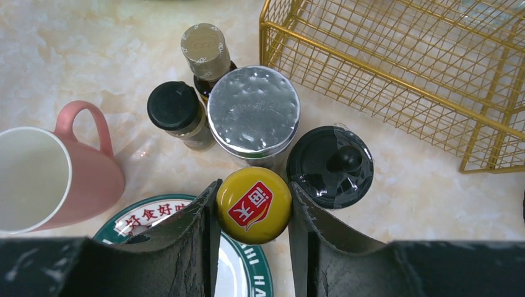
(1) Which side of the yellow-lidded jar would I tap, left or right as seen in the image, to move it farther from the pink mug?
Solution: Left
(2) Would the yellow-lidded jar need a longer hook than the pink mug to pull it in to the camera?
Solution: No
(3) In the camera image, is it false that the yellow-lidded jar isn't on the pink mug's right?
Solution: Yes
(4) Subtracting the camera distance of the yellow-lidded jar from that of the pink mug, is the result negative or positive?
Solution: Positive
